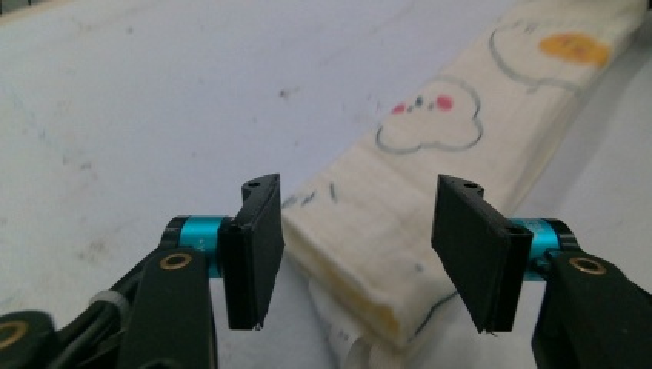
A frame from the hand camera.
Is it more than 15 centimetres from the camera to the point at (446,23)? Yes
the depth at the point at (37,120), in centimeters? 20.0 centimetres
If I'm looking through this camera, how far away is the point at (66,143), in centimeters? 18.6 centimetres
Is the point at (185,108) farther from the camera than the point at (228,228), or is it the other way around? The point at (185,108)
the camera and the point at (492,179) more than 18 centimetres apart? No
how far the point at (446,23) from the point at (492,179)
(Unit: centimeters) 17.2 centimetres
